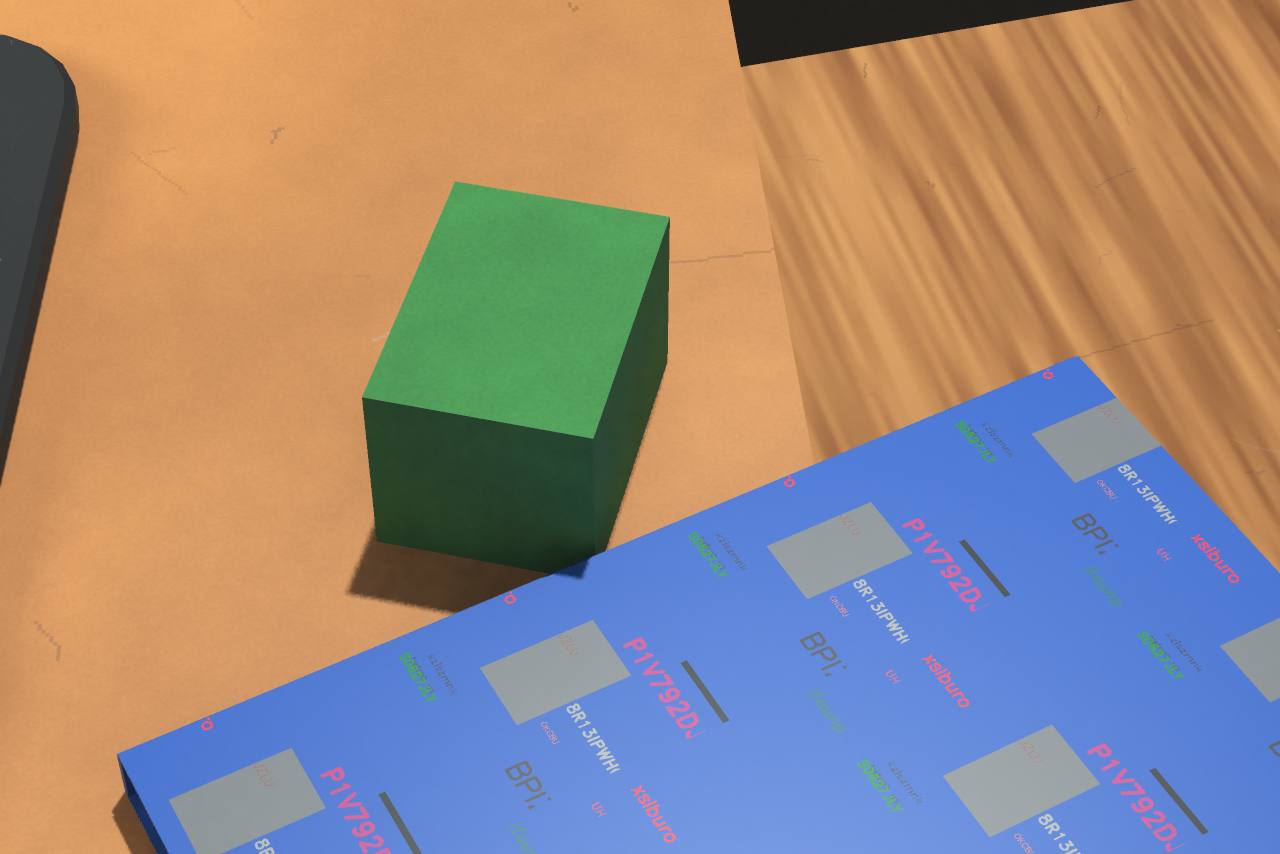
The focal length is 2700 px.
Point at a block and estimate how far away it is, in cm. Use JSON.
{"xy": [519, 379], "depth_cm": 47.4}
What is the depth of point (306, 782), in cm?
44.8
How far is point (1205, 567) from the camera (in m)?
0.480
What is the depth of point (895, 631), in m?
0.470
